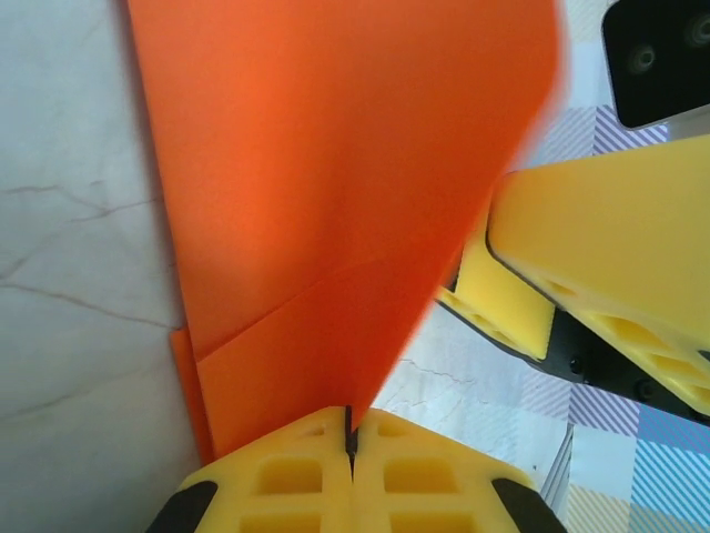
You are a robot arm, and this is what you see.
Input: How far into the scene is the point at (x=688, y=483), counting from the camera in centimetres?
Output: 53.8 cm
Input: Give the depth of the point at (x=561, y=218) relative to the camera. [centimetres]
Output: 7.3 cm
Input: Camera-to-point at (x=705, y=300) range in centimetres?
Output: 6.1 cm
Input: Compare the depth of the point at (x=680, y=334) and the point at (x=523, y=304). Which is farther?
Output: The point at (x=523, y=304)
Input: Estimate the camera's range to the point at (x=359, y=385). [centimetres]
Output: 8.7 cm
